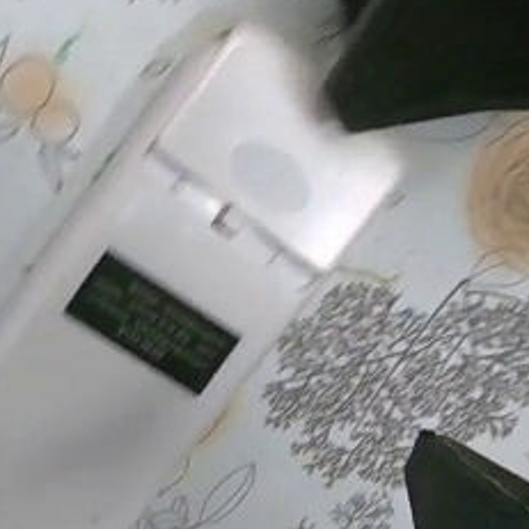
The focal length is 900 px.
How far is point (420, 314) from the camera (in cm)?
22.8
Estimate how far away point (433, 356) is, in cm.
23.3
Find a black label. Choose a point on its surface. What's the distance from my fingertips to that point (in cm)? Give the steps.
Where the fingertips would meet: at (166, 453), depth ≈ 14.9 cm
Black label: at (133, 312), depth ≈ 19.5 cm
Ahead = object depth - fingertip depth = 19.5 - 14.9 = 4.6 cm
Right of the fingertips ≈ -0.7 cm
Down from the fingertips ≈ -2.5 cm
Total distance = √(ahead² + right² + down²) = √(4.6² + (-0.7)² + (-2.5)²) = 5.3 cm
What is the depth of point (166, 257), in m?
0.193
